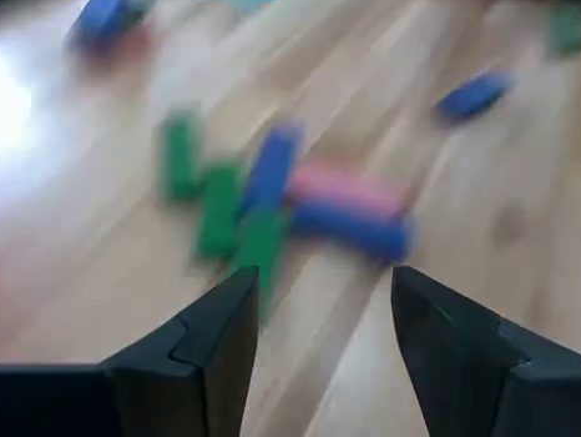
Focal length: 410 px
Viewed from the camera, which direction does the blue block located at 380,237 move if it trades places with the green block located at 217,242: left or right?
left

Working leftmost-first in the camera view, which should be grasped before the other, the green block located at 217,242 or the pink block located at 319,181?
the green block

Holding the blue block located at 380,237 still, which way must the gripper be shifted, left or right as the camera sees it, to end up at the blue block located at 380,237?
right

